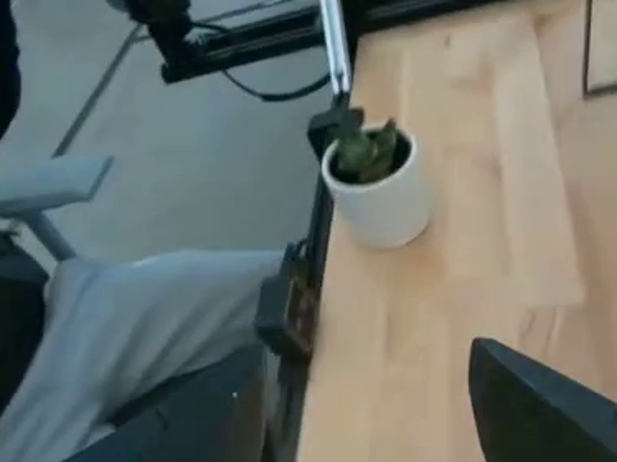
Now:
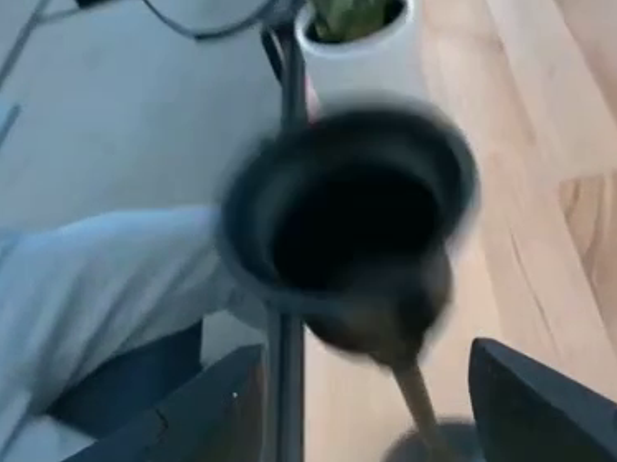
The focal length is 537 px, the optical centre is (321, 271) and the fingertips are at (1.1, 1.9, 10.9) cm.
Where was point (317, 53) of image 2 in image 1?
[336, 186]
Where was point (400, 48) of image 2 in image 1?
[404, 182]
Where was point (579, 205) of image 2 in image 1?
[533, 330]
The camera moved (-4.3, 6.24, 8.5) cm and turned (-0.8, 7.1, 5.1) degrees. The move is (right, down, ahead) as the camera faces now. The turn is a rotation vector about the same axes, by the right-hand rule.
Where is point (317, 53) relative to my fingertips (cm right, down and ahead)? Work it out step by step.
In image 1: (336, 186)
Lens distortion: small
Without the rotation = (336, 186) rotated by (0.8, -7.1, -5.1) degrees = (261, 180)
Disparity in y = 180 - 53 = 127 px
Pixels from centre = 180 - 271 = -91 px
Depth = (focal length * move down - pixels from centre * move ahead) / disparity = (537 * 6.24 - (-91) * 8.5) / 127 = (3350.88 - (-773.5)) / 127 = 4124.38 / 127 = 32.5 cm
Right of the camera = (x - centre x) * depth / focal length = (317 - 321) * 32.5 / 537 = -0.2 cm
Down from the camera = (y - centre y) * depth / focal length = (53 - 271) * 32.5 / 537 = -13.2 cm
Offset = (right, down, depth) - fingertips = (-0.2, -13.2, 32.5) - (1.1, 1.9, 10.9) = (-1.3, -15.1, 21.6) cm
Would the fingertips close on that exact spot? no
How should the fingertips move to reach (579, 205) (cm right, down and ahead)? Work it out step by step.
In image 1: (533, 330)
Lens distortion: small
Without the rotation = (533, 330) rotated by (0.8, -7.1, -5.1) degrees = (463, 305)
Disparity in x = 463 - 579 = -116 px
Pixels from centre = 463 - 321 = 142 px
Depth = (focal length * move right - pixels from centre * move ahead) / disparity = (537 * (-4.3) - 142 * 8.5) / (-116) = (-2309.1 - 1207) / (-116) = -3516.1 / (-116) = 30.3 cm
Right of the camera ~ 14.7 cm
Down from the camera ~ -3.8 cm
Offset = (right, down, depth) - fingertips = (14.7, -3.8, 30.3) - (1.1, 1.9, 10.9) = (13.6, -5.7, 19.4) cm
Would the fingertips close on that exact spot? no
